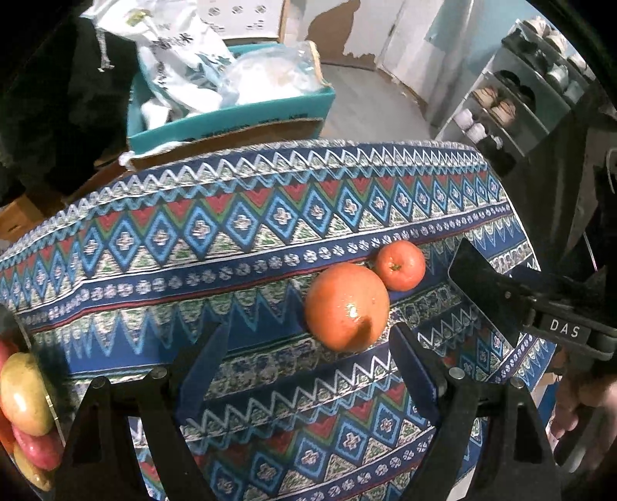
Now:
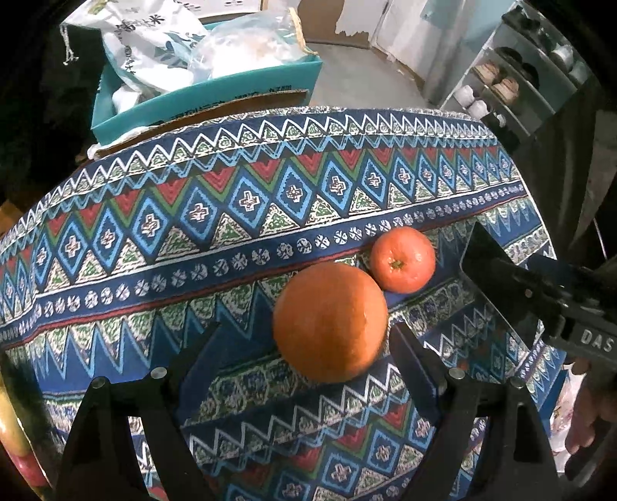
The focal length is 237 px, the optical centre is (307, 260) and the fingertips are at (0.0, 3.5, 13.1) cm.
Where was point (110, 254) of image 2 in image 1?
[163, 250]
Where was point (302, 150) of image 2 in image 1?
[323, 177]
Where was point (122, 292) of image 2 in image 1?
[174, 282]
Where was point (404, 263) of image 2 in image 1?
[401, 266]
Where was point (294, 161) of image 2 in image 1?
[317, 186]
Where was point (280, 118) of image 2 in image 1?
[306, 149]
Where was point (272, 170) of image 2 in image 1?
[300, 193]
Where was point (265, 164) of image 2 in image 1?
[295, 187]
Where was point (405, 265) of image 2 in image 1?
[402, 268]
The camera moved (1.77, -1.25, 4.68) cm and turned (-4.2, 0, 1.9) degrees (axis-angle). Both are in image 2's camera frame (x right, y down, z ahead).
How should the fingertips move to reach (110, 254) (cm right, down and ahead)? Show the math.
Same point in image 1: (163, 250)
Lens distortion: too large to triangulate
Depth by eye ≈ 12.2 cm
Right of the camera ≈ -13.6 cm
Down from the camera ≈ -0.4 cm
From the fingertips = (right, down, depth) - fingertips = (-13.6, -0.4, 12.2) - (0.0, 3.5, 13.1) = (-13.6, -3.9, -0.9) cm
Is that point where the fingertips would close? no
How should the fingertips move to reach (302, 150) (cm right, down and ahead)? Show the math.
Same point in image 1: (323, 177)
Lens distortion: too large to triangulate
Depth by eye ≈ 17.3 cm
Right of the camera ≈ -0.4 cm
Down from the camera ≈ -8.7 cm
From the fingertips = (right, down, depth) - fingertips = (-0.4, -8.7, 17.3) - (0.0, 3.5, 13.1) = (-0.4, -12.2, 4.2) cm
Is that point where the fingertips would close? no
